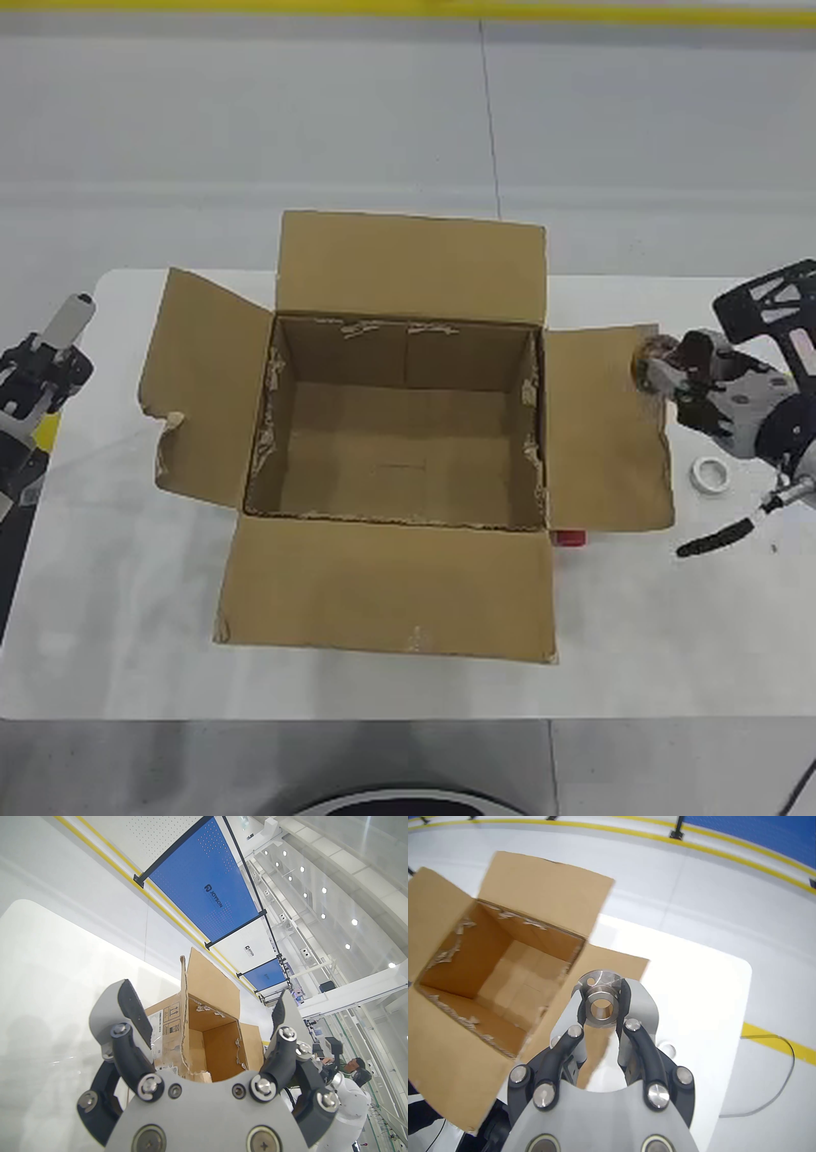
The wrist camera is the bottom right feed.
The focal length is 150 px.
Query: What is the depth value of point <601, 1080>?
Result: about 36.9 cm
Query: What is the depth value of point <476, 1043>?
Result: about 24.0 cm
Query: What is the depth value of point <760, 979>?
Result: about 103.7 cm
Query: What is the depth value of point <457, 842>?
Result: about 172.0 cm
